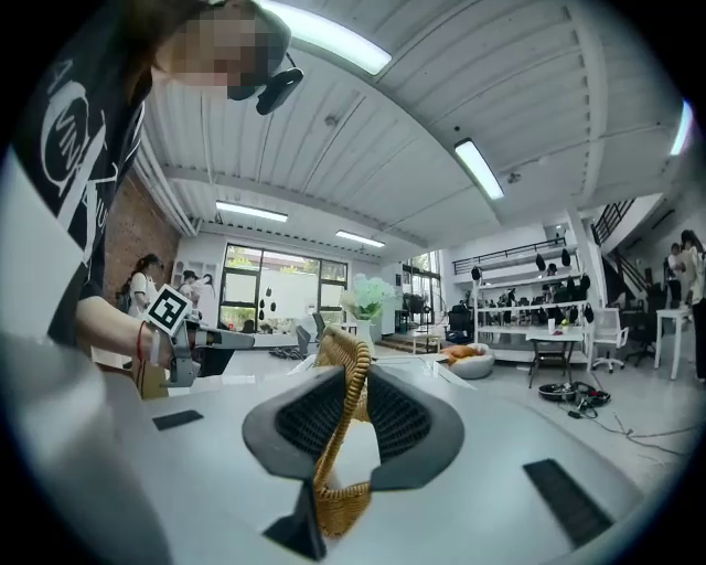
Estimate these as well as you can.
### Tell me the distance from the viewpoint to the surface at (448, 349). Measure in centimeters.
255.0 cm

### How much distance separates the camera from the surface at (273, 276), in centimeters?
419.3 cm

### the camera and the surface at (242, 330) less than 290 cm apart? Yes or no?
no

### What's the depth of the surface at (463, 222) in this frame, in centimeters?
313.3 cm

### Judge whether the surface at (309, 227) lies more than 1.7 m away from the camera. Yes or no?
yes

